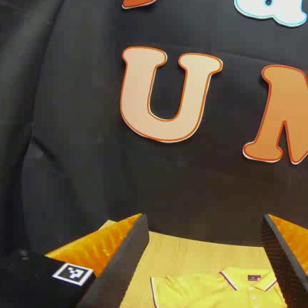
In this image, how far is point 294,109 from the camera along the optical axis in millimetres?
525

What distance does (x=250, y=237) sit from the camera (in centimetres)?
71.9

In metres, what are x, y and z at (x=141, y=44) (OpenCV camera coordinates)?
(-0.056, -0.394, 0.659)

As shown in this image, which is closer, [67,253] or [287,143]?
[67,253]

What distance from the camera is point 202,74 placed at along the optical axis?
2.008ft

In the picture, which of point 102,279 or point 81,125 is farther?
point 81,125

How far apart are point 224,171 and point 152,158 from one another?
0.23 metres

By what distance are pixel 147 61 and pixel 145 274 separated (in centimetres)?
73.1

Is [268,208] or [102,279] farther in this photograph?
[268,208]

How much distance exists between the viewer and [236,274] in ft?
1.84

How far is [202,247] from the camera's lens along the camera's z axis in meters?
0.74

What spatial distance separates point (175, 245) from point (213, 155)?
1.295 ft

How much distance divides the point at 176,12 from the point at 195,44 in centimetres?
15.2

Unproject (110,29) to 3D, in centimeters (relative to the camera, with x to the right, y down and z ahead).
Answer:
(-18.0, -48.0, 68.5)

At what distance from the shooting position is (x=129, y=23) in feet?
2.15

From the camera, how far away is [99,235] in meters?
0.13

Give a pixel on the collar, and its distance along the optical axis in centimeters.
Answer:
(248, 278), 53.1 centimeters

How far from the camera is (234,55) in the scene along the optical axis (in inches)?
22.10

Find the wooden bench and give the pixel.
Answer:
(184, 257)
